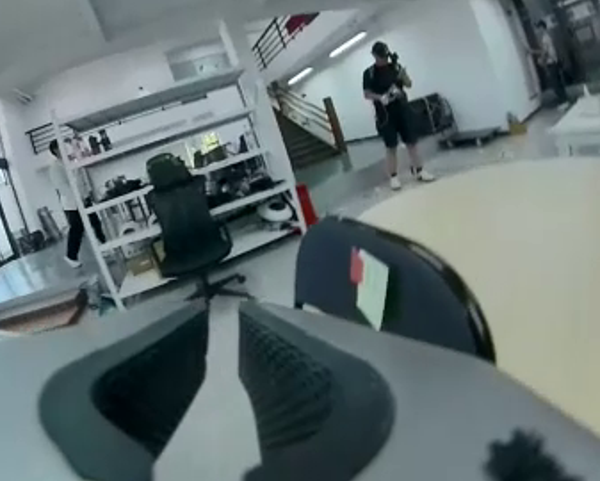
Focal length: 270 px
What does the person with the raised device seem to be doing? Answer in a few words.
Possibly filming or taking photos.
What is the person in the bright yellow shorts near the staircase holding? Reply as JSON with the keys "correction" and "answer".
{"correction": "The shorts are black, not bright yellow.", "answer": "a dark device that looks like camera gear"}
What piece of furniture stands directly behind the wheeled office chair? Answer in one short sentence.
A white metal shelving unit stands behind the office chair.
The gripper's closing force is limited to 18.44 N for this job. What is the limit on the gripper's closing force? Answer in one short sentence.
The closing force is limited to 18.44 N.
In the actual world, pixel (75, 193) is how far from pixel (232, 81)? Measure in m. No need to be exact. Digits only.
2.0
